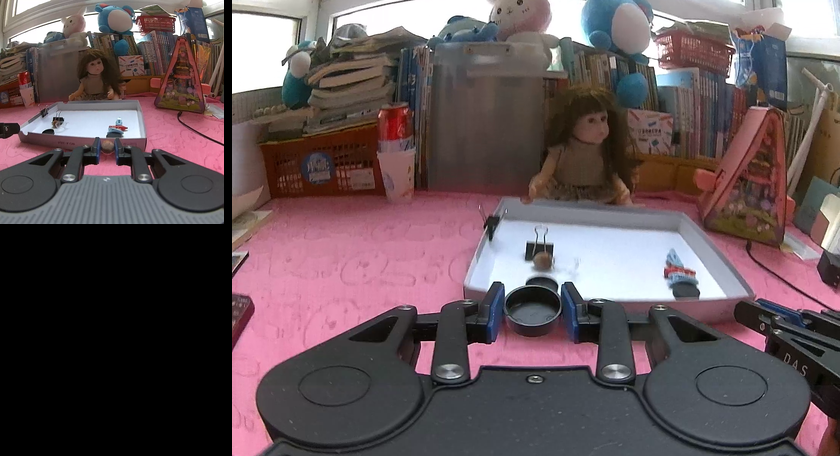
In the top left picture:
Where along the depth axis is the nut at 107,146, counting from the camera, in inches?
That's 5.1 in.
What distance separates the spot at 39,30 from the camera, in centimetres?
Its depth is about 65.8 cm.
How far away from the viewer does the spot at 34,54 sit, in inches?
20.4 in from the camera.
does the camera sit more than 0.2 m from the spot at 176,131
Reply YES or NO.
YES
